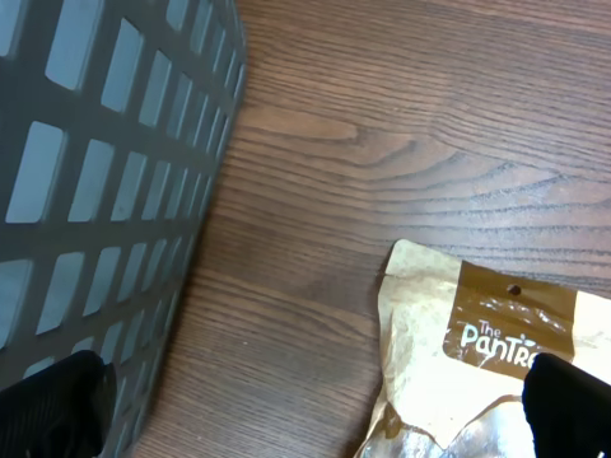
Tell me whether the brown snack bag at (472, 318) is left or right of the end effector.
Right, as far as I can tell.
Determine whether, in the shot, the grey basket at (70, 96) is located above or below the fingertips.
In the shot, the grey basket at (70, 96) is above the fingertips.
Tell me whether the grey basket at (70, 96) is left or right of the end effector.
Left, as far as I can tell.
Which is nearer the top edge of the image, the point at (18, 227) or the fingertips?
The point at (18, 227) is closer to the top edge than the fingertips.
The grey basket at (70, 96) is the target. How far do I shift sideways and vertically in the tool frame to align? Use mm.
The in-plane displacement from the gripper axis to the grey basket at (70, 96) amounts to 63 millimetres to the left and 56 millimetres up.
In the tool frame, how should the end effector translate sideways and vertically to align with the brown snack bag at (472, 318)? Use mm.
Go 99 millimetres to the right and 81 millimetres down.
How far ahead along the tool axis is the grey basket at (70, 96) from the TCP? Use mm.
Looks like 45 millimetres.
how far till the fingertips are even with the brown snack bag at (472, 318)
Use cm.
It's 12.4 centimetres.
